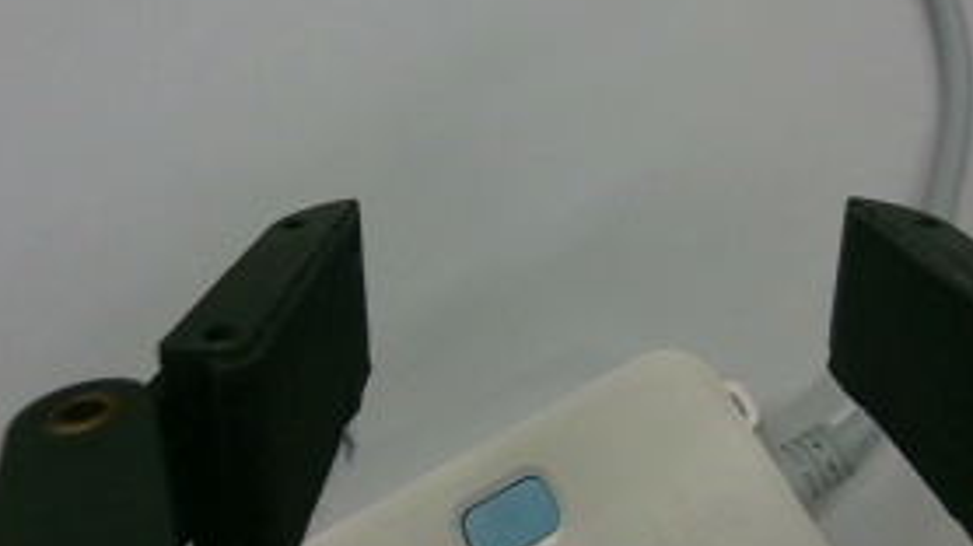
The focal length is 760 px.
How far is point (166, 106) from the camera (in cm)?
23.1
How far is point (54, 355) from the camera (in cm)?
19.8
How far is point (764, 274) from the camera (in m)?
0.197
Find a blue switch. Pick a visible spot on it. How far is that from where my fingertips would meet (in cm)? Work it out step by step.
Where the fingertips would meet: at (607, 246), depth ≈ 11.4 cm
Blue switch: at (512, 519), depth ≈ 14.6 cm
Ahead = object depth - fingertip depth = 14.6 - 11.4 = 3.2 cm
Right of the fingertips ≈ -1.5 cm
Down from the fingertips ≈ 5.5 cm
Distance = √(ahead² + right² + down²) = √(3.2² + (-1.5)² + 5.5²) = 6.5 cm
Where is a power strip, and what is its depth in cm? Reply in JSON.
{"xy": [617, 512], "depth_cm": 14.6}
